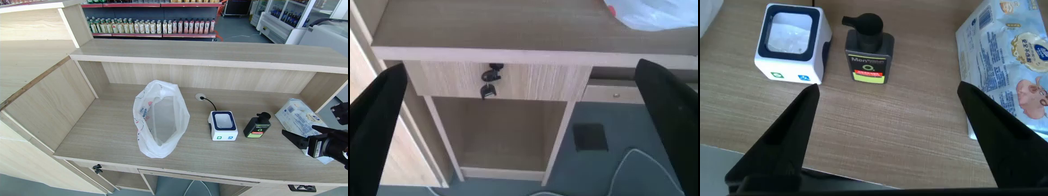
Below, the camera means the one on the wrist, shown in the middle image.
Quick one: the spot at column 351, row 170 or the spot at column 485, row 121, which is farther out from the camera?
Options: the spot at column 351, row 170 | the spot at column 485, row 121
the spot at column 485, row 121
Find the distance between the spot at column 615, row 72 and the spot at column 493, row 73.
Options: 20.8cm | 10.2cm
20.8cm
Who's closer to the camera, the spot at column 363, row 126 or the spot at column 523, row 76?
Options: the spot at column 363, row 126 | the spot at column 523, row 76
the spot at column 363, row 126
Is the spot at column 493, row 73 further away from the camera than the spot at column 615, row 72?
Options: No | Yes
No
